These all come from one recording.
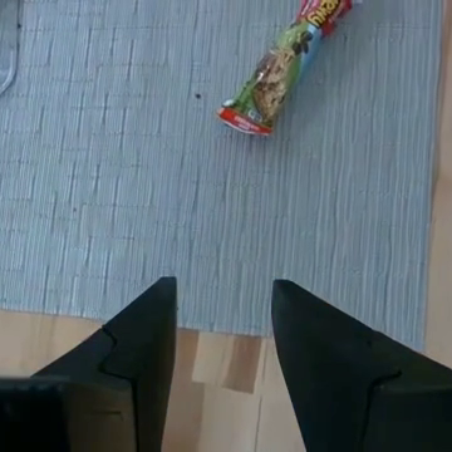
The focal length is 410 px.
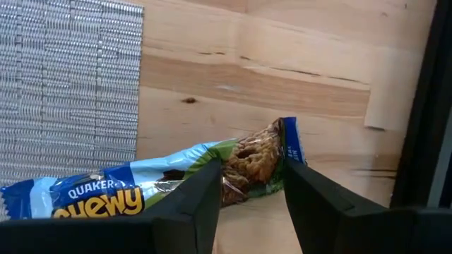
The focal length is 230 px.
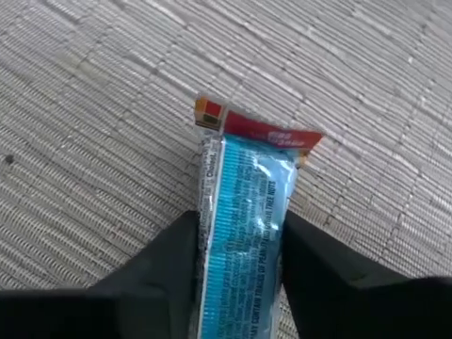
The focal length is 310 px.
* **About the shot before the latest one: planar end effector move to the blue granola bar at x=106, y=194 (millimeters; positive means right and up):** -65, -8
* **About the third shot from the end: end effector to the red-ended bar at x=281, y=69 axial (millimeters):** 204
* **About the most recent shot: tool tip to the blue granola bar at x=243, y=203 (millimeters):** 19
